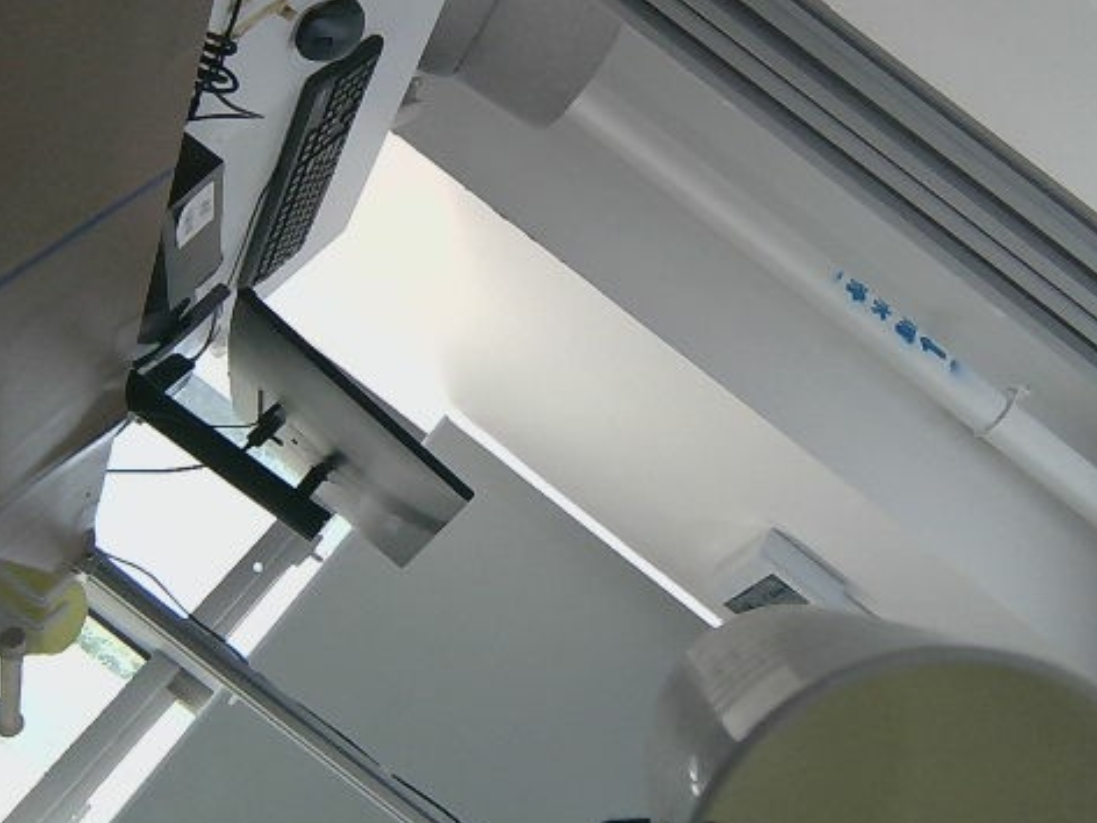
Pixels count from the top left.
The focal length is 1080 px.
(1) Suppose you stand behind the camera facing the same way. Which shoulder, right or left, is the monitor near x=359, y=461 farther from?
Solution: Right
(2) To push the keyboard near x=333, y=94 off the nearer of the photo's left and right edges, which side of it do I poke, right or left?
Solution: Right
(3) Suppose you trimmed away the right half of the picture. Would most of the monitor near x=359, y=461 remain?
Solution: Yes
